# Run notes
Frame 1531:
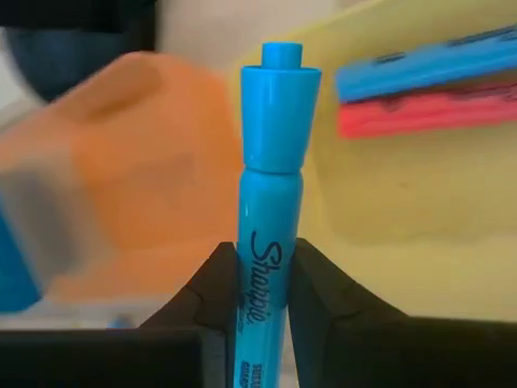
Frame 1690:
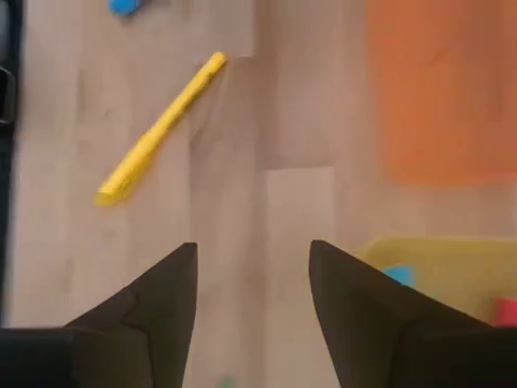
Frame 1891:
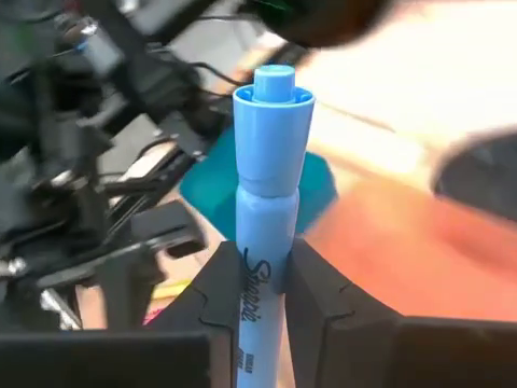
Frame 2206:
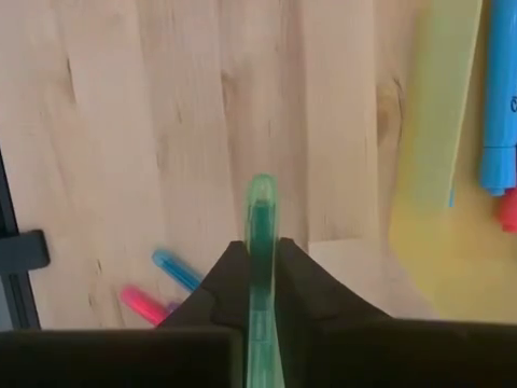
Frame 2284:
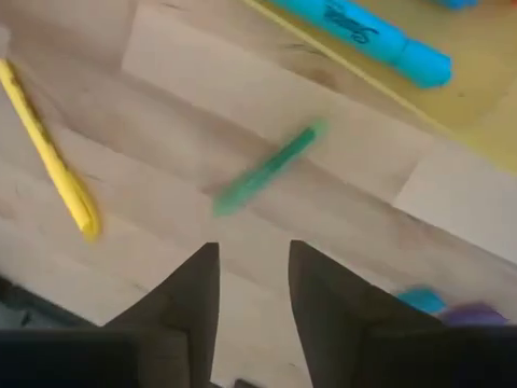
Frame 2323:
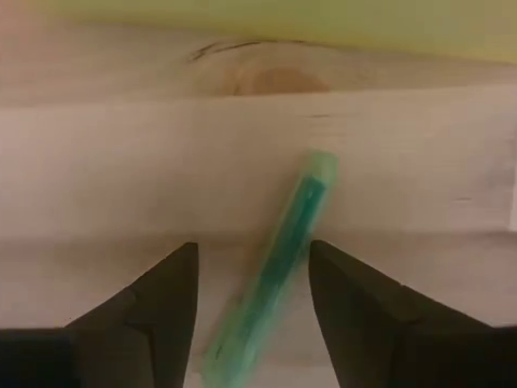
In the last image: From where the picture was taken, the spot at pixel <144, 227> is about 11.0 cm away.
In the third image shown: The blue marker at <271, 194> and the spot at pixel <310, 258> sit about 2.0 cm from each other.
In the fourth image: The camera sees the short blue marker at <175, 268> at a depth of 23.5 cm.
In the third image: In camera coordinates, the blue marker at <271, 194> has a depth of 8.5 cm.
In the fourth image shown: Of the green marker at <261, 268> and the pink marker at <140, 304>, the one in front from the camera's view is the green marker.
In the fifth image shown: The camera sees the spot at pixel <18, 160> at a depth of 24.1 cm.
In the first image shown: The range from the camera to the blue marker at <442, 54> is 16.1 cm.
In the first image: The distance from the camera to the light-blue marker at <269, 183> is 8.6 cm.
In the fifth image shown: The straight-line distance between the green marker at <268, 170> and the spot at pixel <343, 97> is 6.1 cm.
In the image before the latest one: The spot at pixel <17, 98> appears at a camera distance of 21.8 cm.
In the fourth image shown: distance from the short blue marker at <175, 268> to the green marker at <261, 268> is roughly 15.2 cm
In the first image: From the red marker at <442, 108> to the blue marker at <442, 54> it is 2.3 cm.
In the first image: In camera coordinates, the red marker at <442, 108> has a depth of 16.6 cm.
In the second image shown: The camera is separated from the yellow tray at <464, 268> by 20.3 cm.
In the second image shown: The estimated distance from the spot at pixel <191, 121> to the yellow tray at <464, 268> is 18.7 cm.
